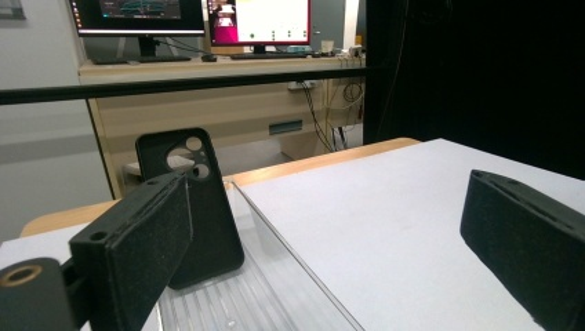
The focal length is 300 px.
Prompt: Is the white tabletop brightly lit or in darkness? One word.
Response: Bright

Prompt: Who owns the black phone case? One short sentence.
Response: I can't tell who owns it from the photo.

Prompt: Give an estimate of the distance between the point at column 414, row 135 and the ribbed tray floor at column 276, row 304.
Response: 160.4 cm

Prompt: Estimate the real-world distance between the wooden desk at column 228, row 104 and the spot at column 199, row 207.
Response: 126.7 cm

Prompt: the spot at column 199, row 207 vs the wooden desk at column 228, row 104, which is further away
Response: The wooden desk

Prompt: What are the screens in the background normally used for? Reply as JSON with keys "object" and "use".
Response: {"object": "computer monitor", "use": "displaying output from a computer"}

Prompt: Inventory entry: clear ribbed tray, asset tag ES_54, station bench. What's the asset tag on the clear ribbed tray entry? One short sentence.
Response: The asset tag is ES_54.

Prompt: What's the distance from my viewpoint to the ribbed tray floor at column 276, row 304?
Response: 27.1 cm

